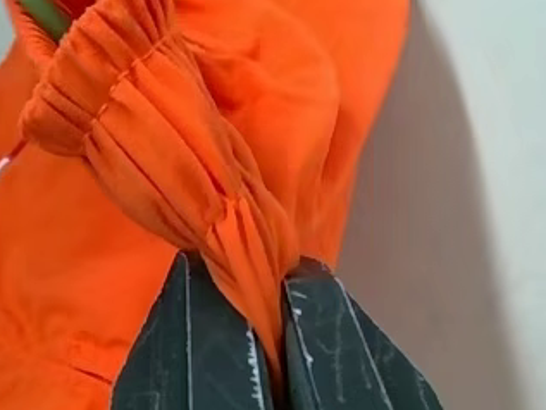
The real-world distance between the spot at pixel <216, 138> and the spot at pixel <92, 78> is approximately 1.6 cm.
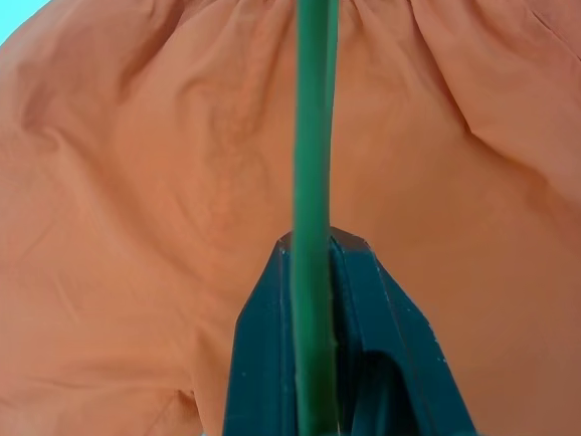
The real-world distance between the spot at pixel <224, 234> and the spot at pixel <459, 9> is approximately 16.1 cm.
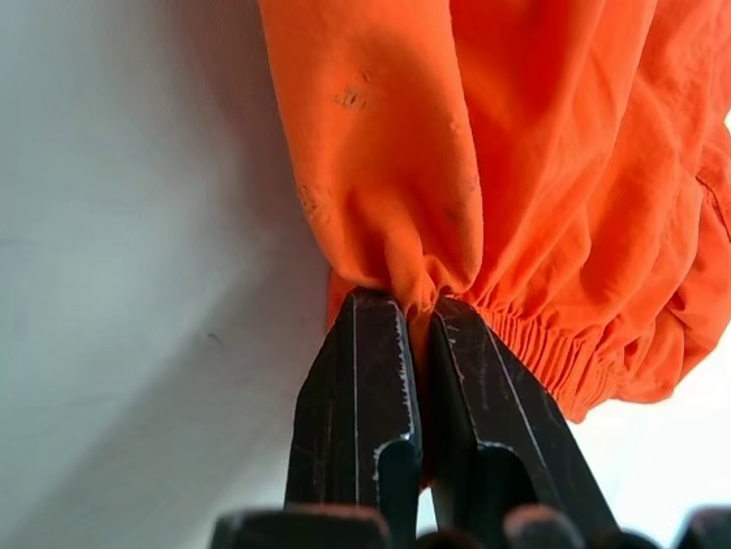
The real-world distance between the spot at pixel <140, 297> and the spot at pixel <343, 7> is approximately 5.7 cm.
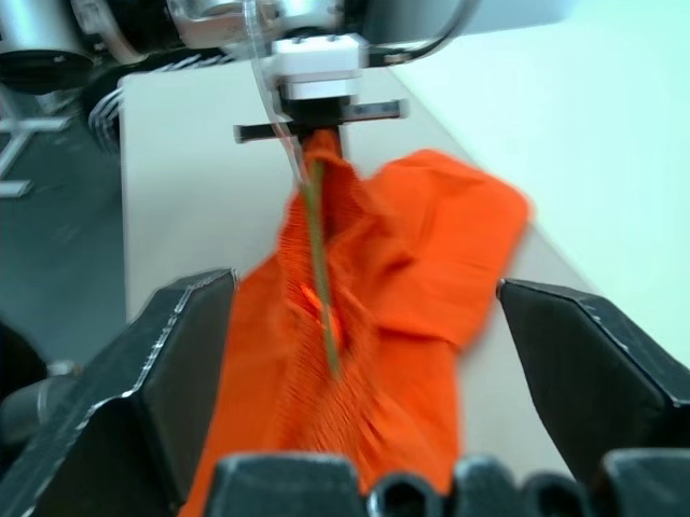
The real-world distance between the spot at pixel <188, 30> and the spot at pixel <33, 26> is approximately 9.4 cm.
